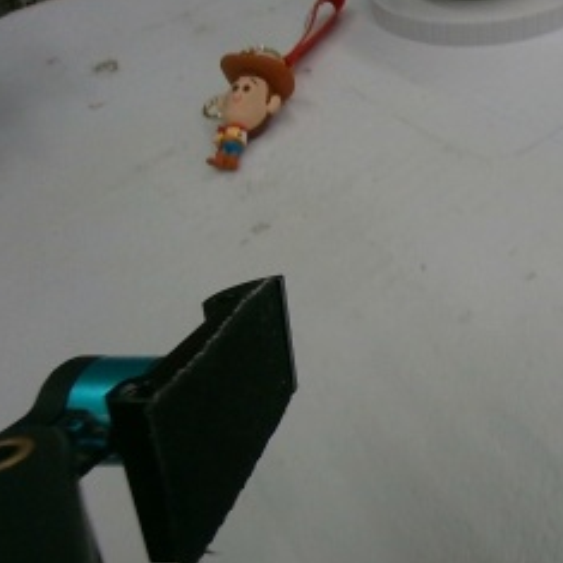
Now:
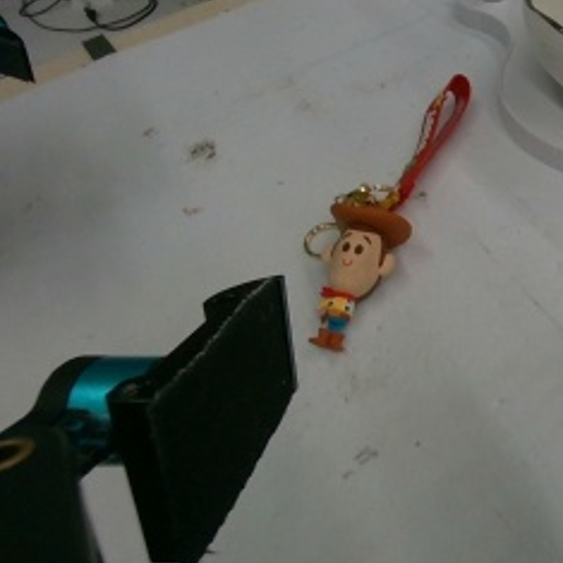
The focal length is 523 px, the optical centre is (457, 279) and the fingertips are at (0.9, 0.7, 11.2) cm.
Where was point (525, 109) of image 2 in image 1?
[392, 1]
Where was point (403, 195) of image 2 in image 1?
[289, 63]
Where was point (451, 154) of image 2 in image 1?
[332, 43]
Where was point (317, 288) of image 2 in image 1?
[213, 132]
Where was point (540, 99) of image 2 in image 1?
out of view
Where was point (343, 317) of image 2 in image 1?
[237, 142]
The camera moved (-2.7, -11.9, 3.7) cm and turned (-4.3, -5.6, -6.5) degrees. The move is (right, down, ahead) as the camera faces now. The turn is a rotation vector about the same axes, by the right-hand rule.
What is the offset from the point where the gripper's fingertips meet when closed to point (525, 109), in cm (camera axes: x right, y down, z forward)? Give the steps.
In image 1: (392, 1)
Lens distortion: small
With the camera's turn undone = (392, 1) rotated by (4.3, 5.6, 6.5) degrees = (477, -53)
Disparity in y = -53 - 109 = -162 px
Pixels from centre = -53 - 279 = -332 px
Depth = (focal length * move down - pixels from centre * move ahead) / disparity = (523 * (-11.9) - (-332) * 3.7) / (-162) = (-6223.7 - (-1228.4)) / (-162) = -4995.3 / (-162) = 30.8 cm
Right of the camera = (x - centre x) * depth / focal length = (525 - 457) * 30.8 / 523 = 4.0 cm
Down from the camera = (y - centre y) * depth / focal length = (109 - 279) * 30.8 / 523 = -10.0 cm
Offset = (right, down, depth) - fingertips = (4.0, -10.0, 30.8) - (0.9, 0.7, 11.2) = (3.1, -10.7, 19.6) cm
Between the fingers? no
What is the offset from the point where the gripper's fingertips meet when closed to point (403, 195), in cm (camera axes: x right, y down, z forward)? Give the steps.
In image 1: (289, 63)
Lens distortion: small
With the camera's turn undone = (289, 63) rotated by (4.3, 5.6, 6.5) degrees = (367, 6)
Disparity in y = 6 - 195 = -189 px
Pixels from centre = 6 - 279 = -273 px
Depth = (focal length * move down - pixels from centre * move ahead) / disparity = (523 * (-11.9) - (-273) * 3.7) / (-189) = (-6223.7 - (-1010.1)) / (-189) = -5213.6 / (-189) = 27.6 cm
Right of the camera = (x - centre x) * depth / focal length = (403 - 457) * 27.6 / 523 = -2.8 cm
Down from the camera = (y - centre y) * depth / focal length = (195 - 279) * 27.6 / 523 = -4.4 cm
Offset = (right, down, depth) - fingertips = (-2.8, -4.4, 27.6) - (0.9, 0.7, 11.2) = (-3.7, -5.1, 16.4) cm
Between the fingers? no
